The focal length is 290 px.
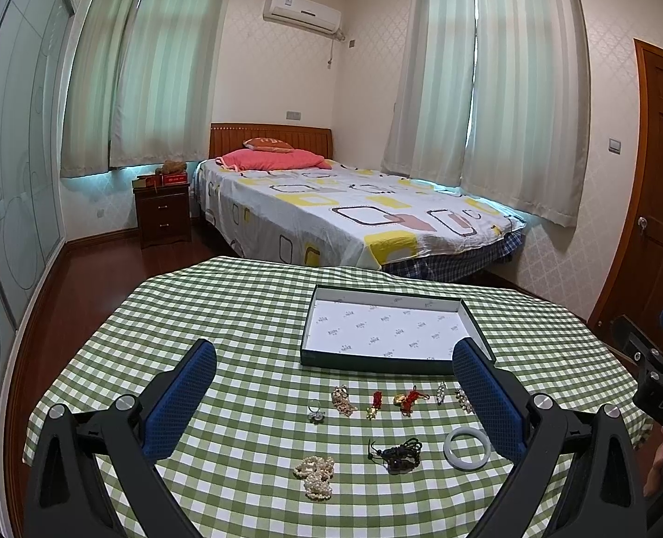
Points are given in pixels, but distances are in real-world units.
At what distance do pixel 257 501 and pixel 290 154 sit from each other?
2462mm

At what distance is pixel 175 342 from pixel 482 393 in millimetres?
492

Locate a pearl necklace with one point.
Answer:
(315,470)

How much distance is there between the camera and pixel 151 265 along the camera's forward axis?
170.4 cm

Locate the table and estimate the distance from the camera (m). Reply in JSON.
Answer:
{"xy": [242, 315], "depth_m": 0.541}

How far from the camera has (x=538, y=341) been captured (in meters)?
0.514

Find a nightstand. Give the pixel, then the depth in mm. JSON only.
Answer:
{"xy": [162, 211], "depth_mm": 1914}

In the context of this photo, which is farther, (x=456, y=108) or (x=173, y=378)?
(x=456, y=108)

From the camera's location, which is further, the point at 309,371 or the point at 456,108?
the point at 456,108

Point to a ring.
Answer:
(314, 408)

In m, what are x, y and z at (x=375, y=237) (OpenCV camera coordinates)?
(0.132, -0.094, 0.841)

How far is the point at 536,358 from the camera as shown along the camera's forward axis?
0.462 m

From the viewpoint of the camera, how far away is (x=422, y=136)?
2.007 metres

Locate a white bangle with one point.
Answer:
(467,448)

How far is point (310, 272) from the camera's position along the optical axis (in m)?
0.727

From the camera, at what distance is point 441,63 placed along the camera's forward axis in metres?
1.691

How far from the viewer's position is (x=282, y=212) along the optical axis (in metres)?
1.121

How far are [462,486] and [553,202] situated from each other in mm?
1796

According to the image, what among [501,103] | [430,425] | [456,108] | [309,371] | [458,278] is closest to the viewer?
[430,425]

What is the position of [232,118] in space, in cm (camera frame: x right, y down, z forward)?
(-93.4, -140.2, 229.9)

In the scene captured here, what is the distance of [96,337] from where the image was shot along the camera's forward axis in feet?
1.301

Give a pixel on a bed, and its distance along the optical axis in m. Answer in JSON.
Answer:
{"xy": [359, 212], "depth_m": 1.066}

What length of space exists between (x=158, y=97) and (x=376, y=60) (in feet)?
6.832
